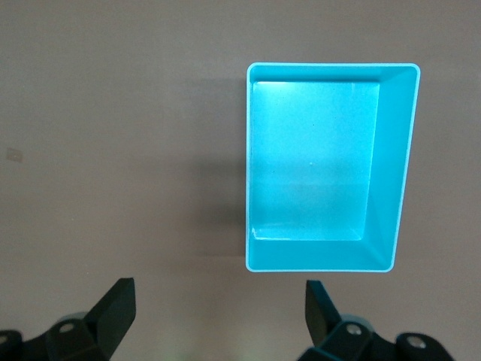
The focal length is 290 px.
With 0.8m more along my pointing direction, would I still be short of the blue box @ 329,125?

no

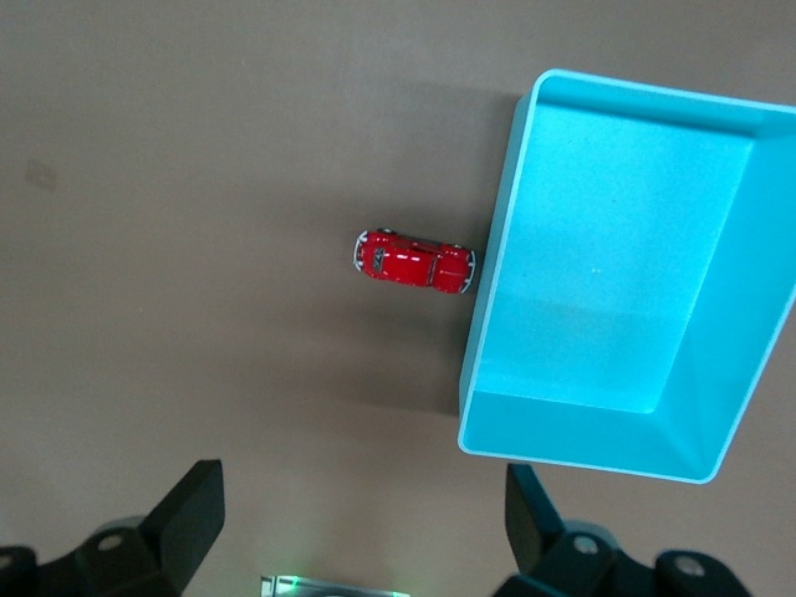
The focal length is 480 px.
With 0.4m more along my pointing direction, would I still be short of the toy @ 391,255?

no

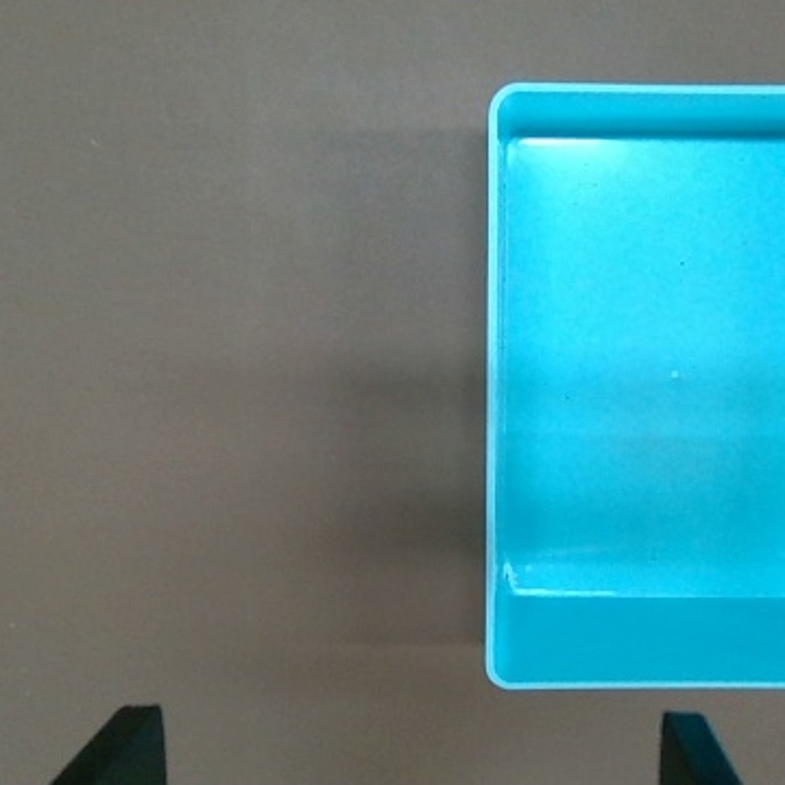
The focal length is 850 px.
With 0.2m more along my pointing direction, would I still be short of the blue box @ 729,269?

yes

